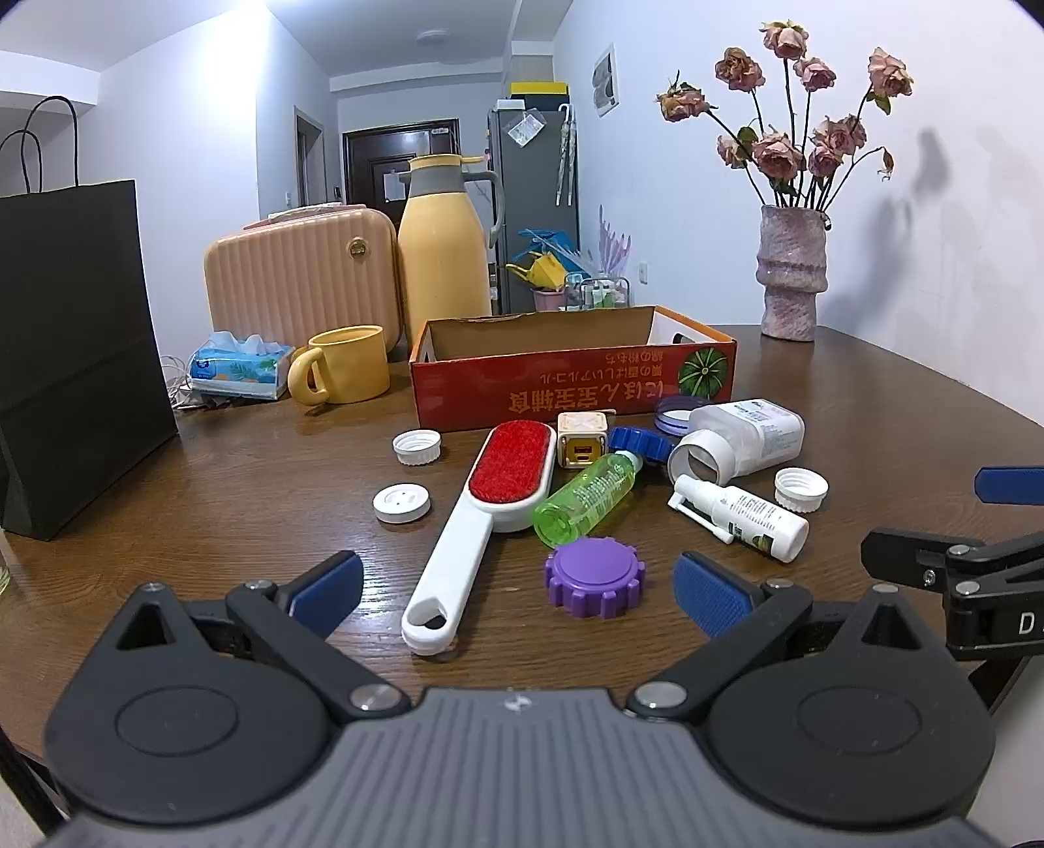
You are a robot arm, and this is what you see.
The green bottle measures 0.031 m across.
Of the red cardboard box and the purple lid located at column 592, row 575, the one sitting further away is the red cardboard box.
Between the green bottle and the yellow mug, the lens is nearest to the green bottle.
The estimated distance from the purple lid located at column 592, row 575 to the yellow mug located at column 346, row 360 is 0.414 m.
